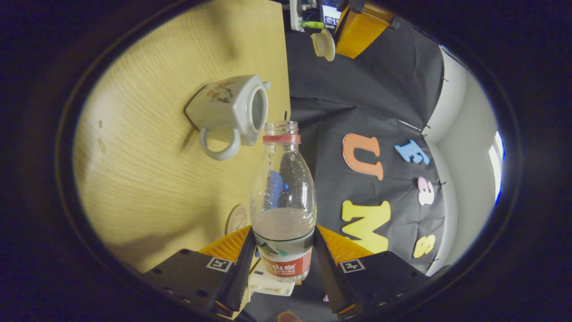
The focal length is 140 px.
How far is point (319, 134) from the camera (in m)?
0.807
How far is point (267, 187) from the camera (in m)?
0.107
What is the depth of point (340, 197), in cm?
65.5
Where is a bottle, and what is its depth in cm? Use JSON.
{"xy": [283, 191], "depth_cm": 10.6}
